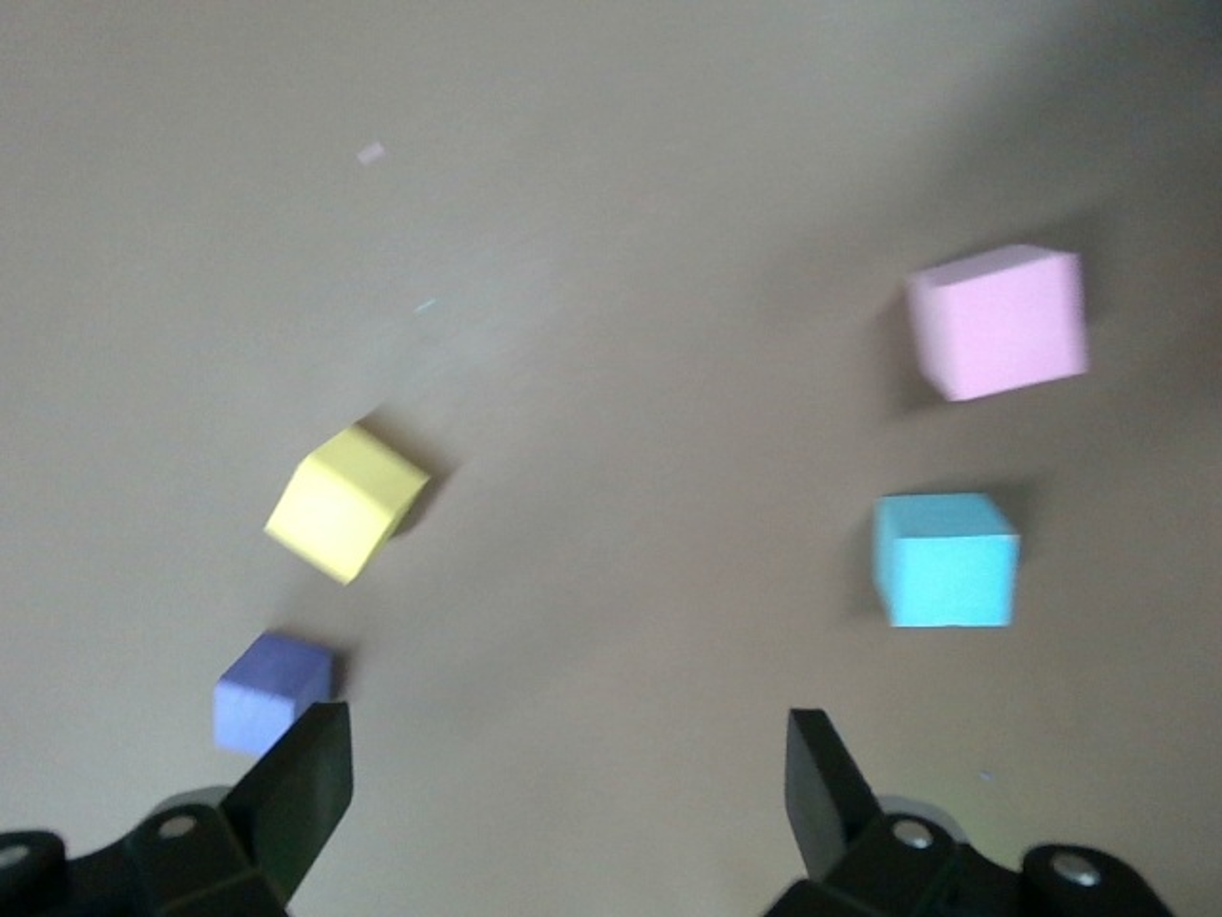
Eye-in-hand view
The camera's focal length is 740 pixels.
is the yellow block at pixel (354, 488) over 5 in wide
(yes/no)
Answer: No.
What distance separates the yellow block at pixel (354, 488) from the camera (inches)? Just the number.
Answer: 17.6
